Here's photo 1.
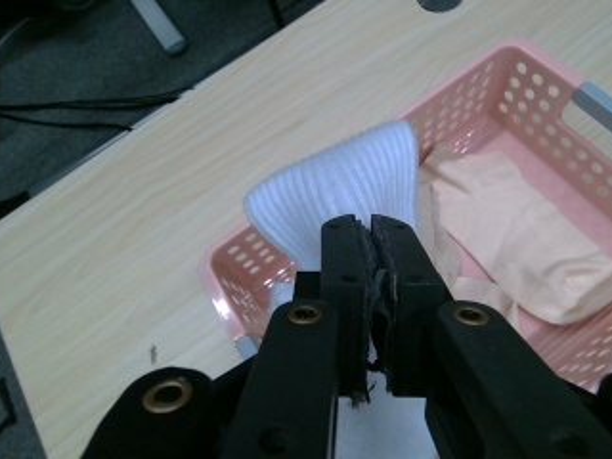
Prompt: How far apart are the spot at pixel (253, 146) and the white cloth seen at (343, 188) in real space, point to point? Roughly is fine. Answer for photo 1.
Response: I'd say 11 inches.

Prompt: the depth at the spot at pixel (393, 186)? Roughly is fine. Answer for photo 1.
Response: 6 inches from the camera.

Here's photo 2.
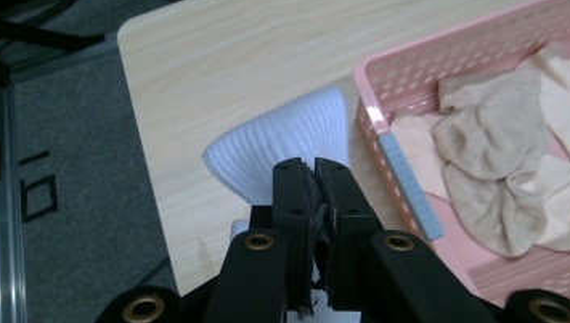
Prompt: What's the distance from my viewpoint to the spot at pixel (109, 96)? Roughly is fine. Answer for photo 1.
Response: Around 53 inches.

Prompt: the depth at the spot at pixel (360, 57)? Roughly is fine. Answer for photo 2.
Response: Looks like 15 inches.

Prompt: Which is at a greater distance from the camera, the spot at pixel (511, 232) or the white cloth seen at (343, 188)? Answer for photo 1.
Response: It would be the spot at pixel (511, 232).

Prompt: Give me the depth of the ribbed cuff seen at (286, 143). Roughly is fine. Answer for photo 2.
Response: The depth is 6 inches.

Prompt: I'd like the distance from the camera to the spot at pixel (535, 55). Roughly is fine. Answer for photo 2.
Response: That's 14 inches.

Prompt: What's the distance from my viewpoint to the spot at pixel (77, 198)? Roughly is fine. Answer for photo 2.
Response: The camera is 40 inches from the spot at pixel (77, 198).

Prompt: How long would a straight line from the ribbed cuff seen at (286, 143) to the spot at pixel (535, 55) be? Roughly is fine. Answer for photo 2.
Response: 13 inches

